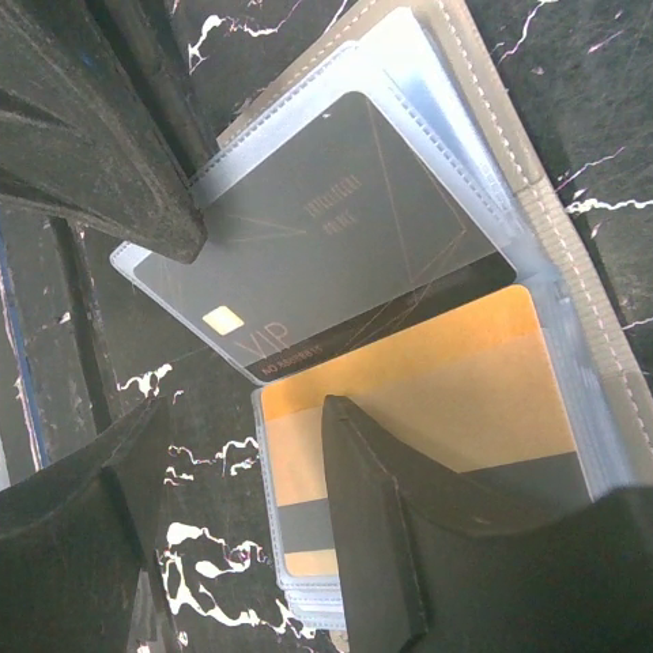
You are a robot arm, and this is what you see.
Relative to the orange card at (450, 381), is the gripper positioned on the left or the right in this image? left
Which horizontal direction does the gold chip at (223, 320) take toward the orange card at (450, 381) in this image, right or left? right
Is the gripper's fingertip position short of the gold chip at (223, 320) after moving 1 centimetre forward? yes
